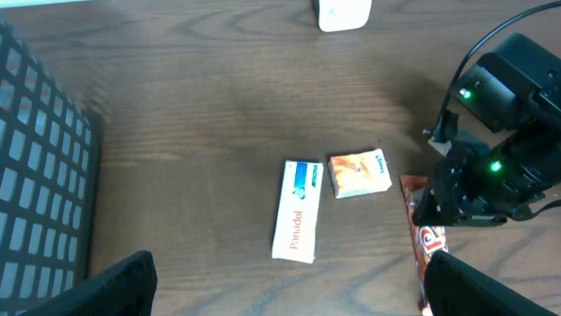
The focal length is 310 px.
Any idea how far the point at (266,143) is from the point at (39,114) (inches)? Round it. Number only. 10
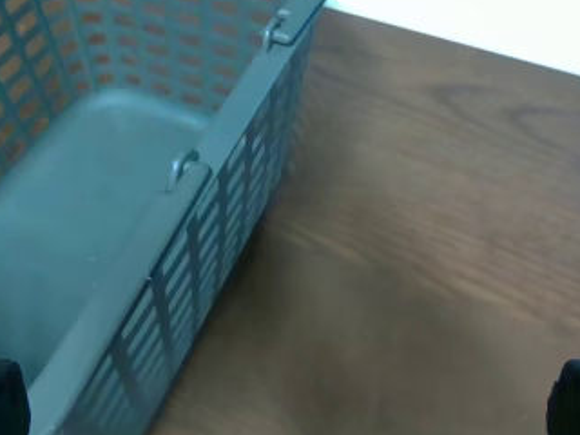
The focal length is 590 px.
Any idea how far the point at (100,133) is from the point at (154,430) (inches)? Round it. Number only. 11
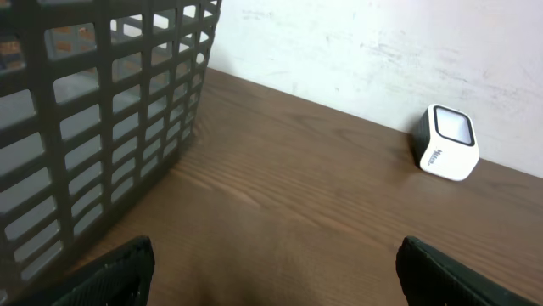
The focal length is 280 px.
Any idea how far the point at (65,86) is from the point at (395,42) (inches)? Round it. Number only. 21
